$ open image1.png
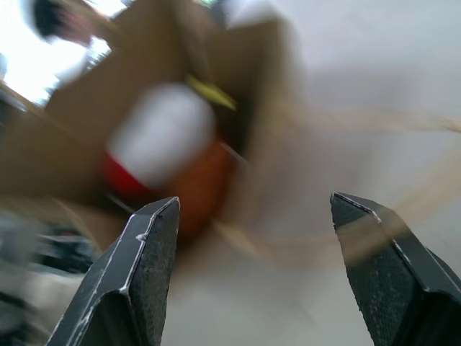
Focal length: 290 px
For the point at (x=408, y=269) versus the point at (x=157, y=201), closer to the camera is the point at (x=408, y=269).
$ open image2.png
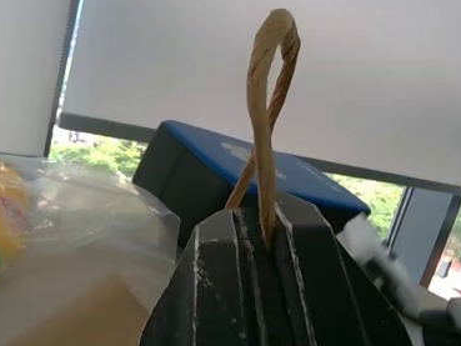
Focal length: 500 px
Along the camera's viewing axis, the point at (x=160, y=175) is 63.8cm out.
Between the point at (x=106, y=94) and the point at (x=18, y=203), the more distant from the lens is the point at (x=106, y=94).
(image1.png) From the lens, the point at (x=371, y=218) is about 7.6cm away.
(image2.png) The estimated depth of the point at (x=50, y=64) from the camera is 69.5cm.
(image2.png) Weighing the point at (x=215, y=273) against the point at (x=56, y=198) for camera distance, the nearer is the point at (x=215, y=273).
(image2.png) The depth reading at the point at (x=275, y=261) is 7.0cm.
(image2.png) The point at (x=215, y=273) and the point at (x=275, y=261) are 0.9cm apart.
